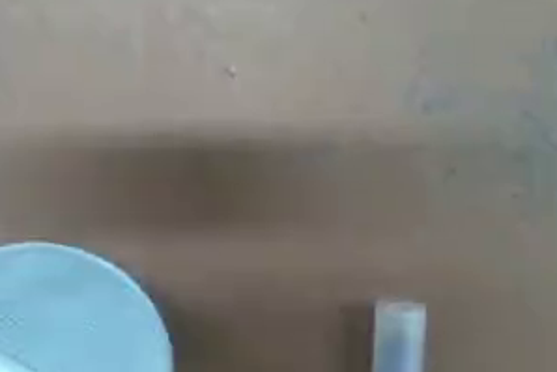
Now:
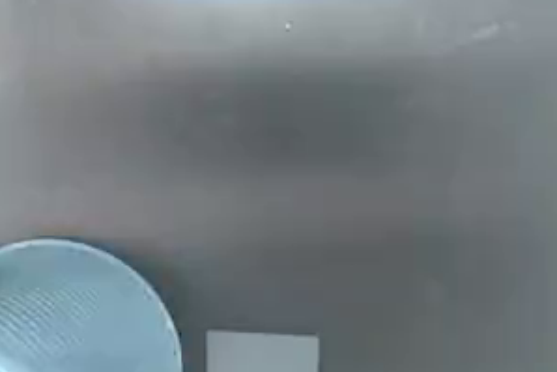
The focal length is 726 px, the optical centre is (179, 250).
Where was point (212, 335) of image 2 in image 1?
out of view
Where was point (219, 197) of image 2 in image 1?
out of view
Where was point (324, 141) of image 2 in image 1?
out of view
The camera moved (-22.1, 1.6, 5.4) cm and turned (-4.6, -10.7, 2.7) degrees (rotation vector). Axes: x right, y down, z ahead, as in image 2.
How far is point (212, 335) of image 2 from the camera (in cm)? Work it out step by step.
Same point in image 1: out of view, so can't triangulate
Depth by eye ≈ 23.4 cm
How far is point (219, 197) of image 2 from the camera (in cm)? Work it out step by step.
Same point in image 1: out of view, so can't triangulate
Depth by eye ≈ 22.0 cm
